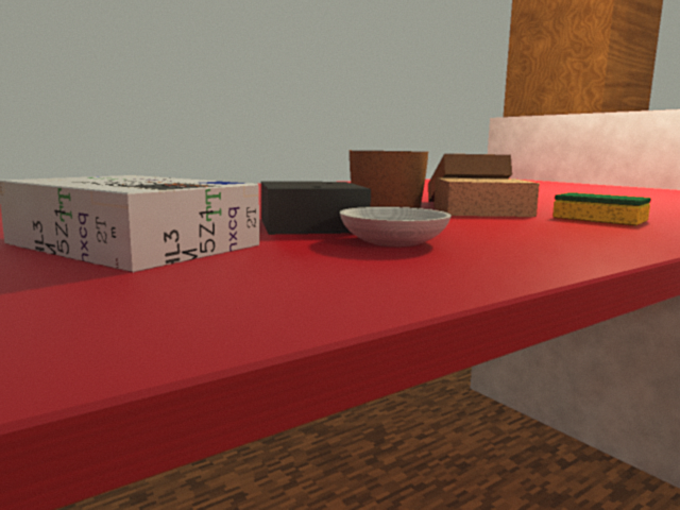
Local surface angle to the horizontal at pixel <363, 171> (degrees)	85
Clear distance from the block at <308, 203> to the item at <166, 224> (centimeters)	4
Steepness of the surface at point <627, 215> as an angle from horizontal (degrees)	90
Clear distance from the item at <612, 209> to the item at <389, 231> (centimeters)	22
